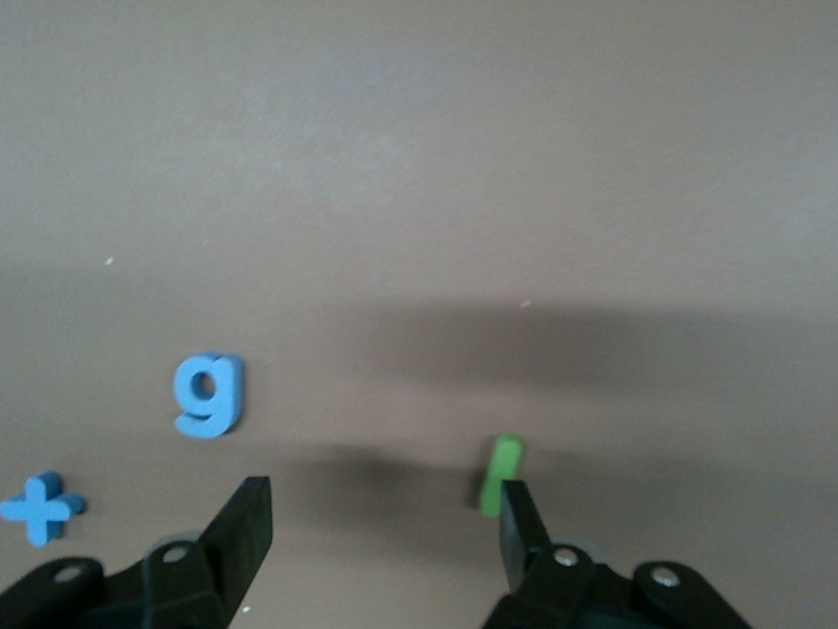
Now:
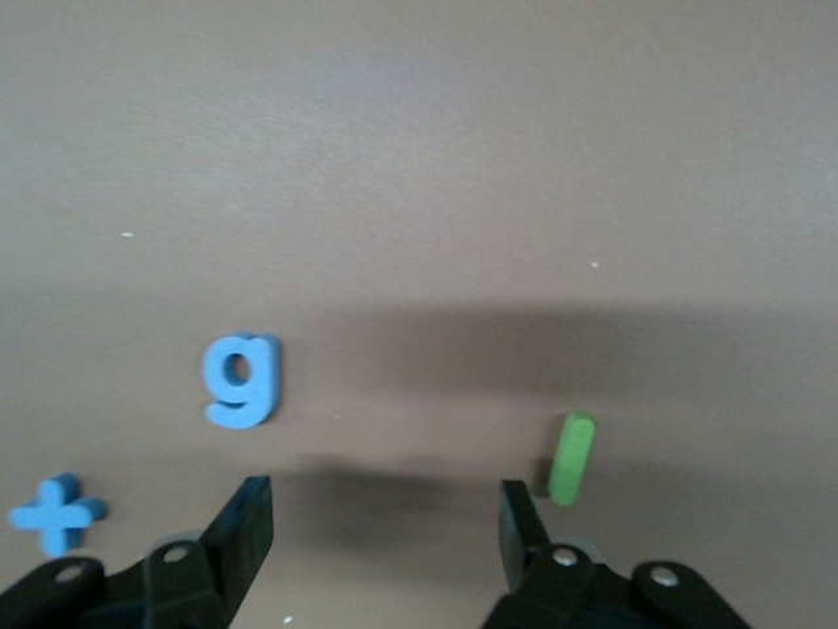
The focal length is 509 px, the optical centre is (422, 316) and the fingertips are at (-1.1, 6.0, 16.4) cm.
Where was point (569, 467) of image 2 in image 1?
[497, 483]
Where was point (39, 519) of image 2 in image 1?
[25, 512]
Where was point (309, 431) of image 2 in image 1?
[269, 441]
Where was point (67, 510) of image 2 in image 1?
[50, 504]
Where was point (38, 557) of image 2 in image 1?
[30, 552]
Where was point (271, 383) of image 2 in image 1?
[234, 399]
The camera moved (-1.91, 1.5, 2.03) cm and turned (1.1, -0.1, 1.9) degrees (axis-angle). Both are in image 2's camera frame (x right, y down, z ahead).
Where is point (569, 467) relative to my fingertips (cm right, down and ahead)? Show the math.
Match in image 1: (497, 483)
Lens distortion: small
Corrected for the turn = (497, 483) rotated by (-1.1, 0.1, -1.9) degrees = (504, 491)
Parallax in x = 504 - 569 = -65 px
Pixels from centre = 504 - 422 = 82 px
Depth = (focal length · move right - pixels from centre · move ahead) / parallax = (509 · (-1.91) - 82 · 2.03) / (-65) = (-972.19 - 166.46) / (-65) = -1138.65 / (-65) = 17.5 cm
Right of the camera = (x - centre x) · depth / focal length = (569 - 422) · 17.5 / 509 = 5.1 cm
Down from the camera = (y - centre y) · depth / focal length = (467 - 316) · 17.5 / 509 = 5.2 cm
From the fingertips = (right, down, depth) - fingertips = (5.1, 5.2, 17.5) - (-1.1, 6.0, 16.4) = (6.2, -0.8, 1.1) cm
Is that point where the fingertips would close? no
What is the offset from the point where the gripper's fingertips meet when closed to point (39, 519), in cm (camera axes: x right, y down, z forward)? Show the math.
Match in image 1: (25, 512)
Lens distortion: small
Corrected for the turn = (25, 512) rotated by (-1.1, 0.1, -1.9) degrees = (30, 536)
Parallax in y = 536 - 519 = 17 px
Pixels from centre = 536 - 316 = 220 px
Depth = (focal length · move down - pixels from centre · move ahead) / parallax = (509 · 1.5 - 220 · 2.03) / 17 = (763.5 - 446.6) / 17 = 316.9 / 17 = 18.6 cm
Right of the camera ≈ -14.2 cm
Down from the camera ≈ 7.5 cm
From the fingertips = (right, down, depth) - fingertips = (-14.2, 7.5, 18.6) - (-1.1, 6.0, 16.4) = (-13.1, 1.5, 2.2) cm
Is that point where the fingertips would close? no
